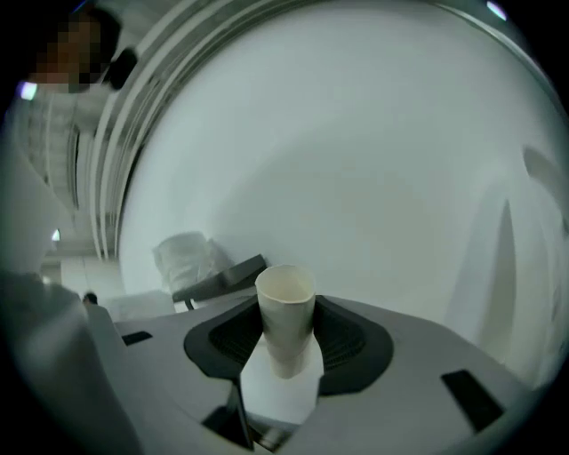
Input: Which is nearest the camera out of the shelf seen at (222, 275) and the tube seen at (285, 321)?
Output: The tube
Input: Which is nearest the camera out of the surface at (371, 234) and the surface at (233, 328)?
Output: The surface at (233, 328)
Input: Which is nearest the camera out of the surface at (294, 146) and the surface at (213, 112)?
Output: The surface at (294, 146)
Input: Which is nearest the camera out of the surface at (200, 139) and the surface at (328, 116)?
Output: The surface at (328, 116)
